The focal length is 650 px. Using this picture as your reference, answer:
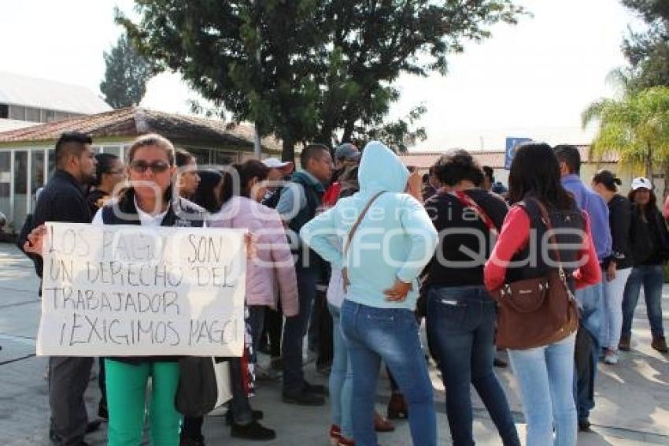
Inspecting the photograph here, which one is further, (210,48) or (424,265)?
(210,48)

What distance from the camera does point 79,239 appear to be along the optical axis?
3.01 m

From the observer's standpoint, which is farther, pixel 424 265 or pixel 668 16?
pixel 668 16

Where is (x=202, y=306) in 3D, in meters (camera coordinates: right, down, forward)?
(-0.62, 0.39, 3.06)

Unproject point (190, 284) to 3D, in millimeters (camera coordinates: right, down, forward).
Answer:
(-680, 289, 3070)

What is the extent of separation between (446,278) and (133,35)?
1603cm

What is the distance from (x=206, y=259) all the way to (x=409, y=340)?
1.11 m

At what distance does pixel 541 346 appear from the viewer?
126 inches

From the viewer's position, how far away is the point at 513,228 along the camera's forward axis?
3154 millimetres

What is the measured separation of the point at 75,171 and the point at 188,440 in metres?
1.83

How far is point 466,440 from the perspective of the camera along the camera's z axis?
370cm

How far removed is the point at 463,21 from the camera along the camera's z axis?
1806 cm

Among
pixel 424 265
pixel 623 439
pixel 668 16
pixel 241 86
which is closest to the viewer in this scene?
pixel 424 265

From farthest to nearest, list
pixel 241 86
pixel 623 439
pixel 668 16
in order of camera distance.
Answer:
pixel 668 16, pixel 241 86, pixel 623 439

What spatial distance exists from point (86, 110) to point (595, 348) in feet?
155

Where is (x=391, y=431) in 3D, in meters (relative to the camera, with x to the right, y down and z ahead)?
(0.39, 1.41, 4.40)

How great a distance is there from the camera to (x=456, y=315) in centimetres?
351

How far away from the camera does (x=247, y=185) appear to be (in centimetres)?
480

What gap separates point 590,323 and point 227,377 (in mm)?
2862

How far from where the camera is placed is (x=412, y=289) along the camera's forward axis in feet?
11.1

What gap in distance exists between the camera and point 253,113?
1546 cm

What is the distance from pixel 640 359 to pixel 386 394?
9.48 ft
